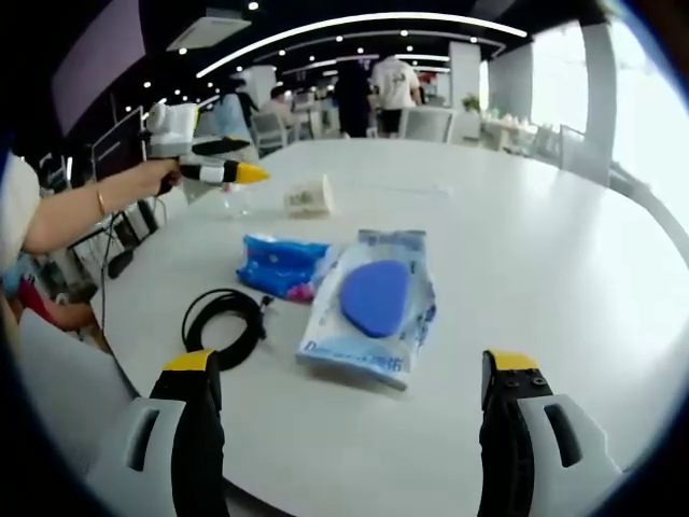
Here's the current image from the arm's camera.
How far away from the viewer does the small blue packet at (x=281, y=265) sit, in cm? 29.4
Please determine how far apart the small blue packet at (x=281, y=265) and the table at (x=537, y=247) are. (in cm) 41.6
If I'm looking through this camera, how far away is the large blue packet at (x=349, y=352), in cm? 19.3
Roughly how far is the spot at pixel (x=384, y=278) from the large blue packet at (x=349, y=352) in the actual scene, in cm? 10.2
